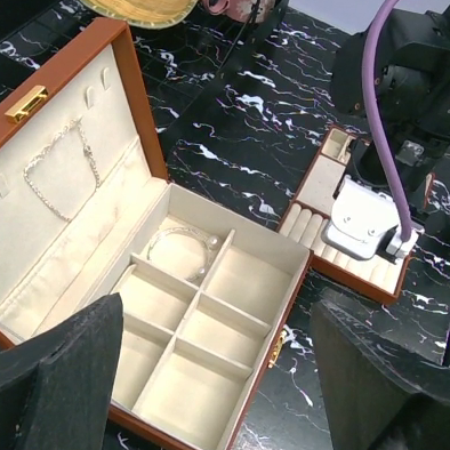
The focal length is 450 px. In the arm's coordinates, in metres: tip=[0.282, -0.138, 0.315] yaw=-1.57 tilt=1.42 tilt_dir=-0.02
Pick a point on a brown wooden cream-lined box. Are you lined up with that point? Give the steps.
Brown wooden cream-lined box: pixel (31, 222)
Going straight down, the gripper lands at: (177, 436)
Gap right in the image ≈ -0.124 m
Gap up in the image ≈ 0.134 m
Image right, in the arm's axes = (cos(yaw), sin(yaw)) = (cos(-1.57), sin(-1.57)) = (0.001, -1.000)
Image up, in the arm's axes = (-sin(yaw), cos(yaw)) = (1.000, 0.001)
Move = gap right × image right + gap up × image up = -0.124 × (0.001, -1.000) + 0.134 × (1.000, 0.001) = (0.134, 0.124) m
Goal = tip + move = (0.282, -0.138) + (0.134, 0.124) = (0.416, -0.014) m
Length of the move = √(0.134² + 0.124²) = 0.183 m
Lined up (within 0.02 m)? 0.183 ≥ 0.02, so no
